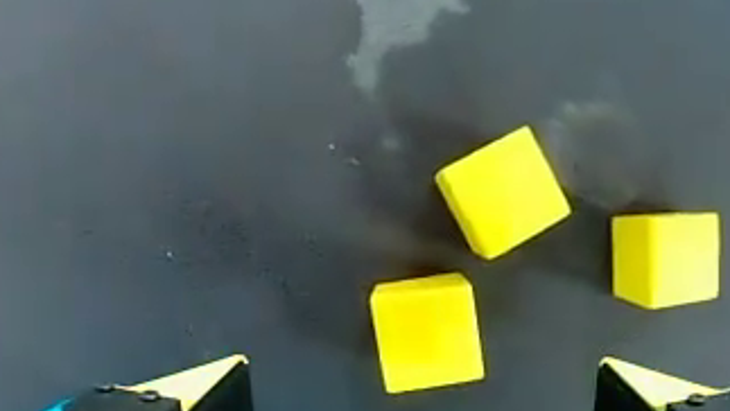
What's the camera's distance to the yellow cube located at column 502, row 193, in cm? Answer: About 13.7 cm
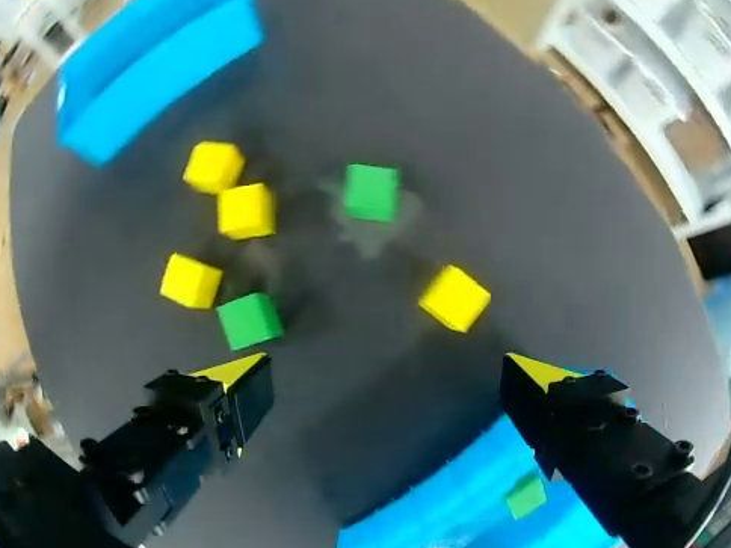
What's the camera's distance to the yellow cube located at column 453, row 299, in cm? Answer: About 19.0 cm
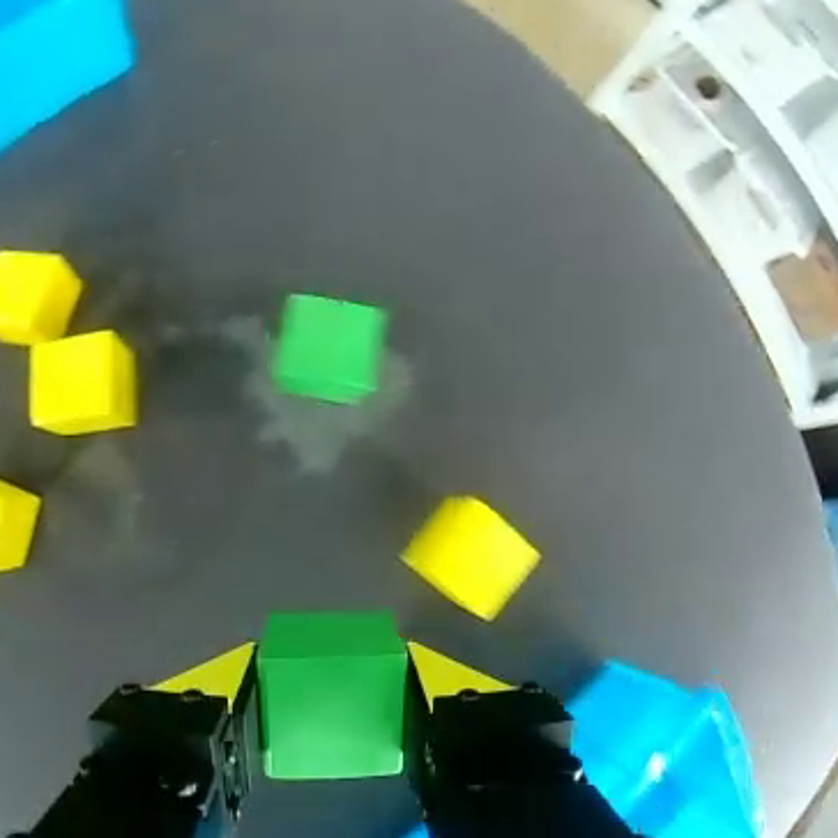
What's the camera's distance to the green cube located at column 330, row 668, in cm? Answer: About 8.8 cm
